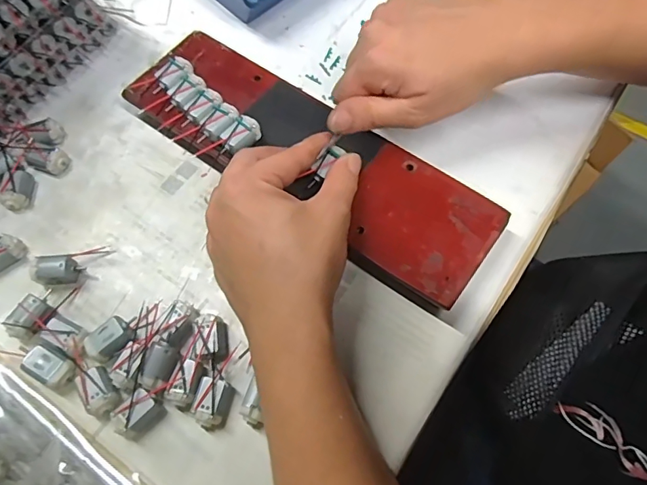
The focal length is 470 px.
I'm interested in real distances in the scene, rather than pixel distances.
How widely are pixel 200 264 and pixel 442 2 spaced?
0.24m

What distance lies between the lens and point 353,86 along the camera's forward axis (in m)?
0.31

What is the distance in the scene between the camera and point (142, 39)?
0.42m

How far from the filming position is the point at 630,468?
11.21 inches

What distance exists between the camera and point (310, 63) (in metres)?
0.41

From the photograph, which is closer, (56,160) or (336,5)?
(56,160)

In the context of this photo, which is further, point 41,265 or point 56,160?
point 56,160

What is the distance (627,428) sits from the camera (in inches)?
11.70

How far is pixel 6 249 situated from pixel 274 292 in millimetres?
216

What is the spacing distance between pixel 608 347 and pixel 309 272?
244 mm

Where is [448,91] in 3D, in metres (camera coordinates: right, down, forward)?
(0.079, -0.096, 0.299)

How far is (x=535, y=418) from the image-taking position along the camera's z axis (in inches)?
14.11

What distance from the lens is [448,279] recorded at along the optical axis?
0.974ft

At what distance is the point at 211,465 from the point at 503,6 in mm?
335

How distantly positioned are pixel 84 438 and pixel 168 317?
0.09 m

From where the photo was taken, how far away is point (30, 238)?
1.130 ft

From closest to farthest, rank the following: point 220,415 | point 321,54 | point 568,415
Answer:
point 220,415
point 568,415
point 321,54

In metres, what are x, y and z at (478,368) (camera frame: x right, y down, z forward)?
(0.131, 0.107, 0.398)

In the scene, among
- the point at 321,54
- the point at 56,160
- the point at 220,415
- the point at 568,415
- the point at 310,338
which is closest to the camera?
the point at 310,338

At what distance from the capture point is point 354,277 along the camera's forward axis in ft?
1.07

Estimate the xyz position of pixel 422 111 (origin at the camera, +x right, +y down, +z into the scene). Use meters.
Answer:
(0.064, -0.084, 0.304)

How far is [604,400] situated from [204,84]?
0.35 m

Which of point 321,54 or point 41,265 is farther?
point 321,54
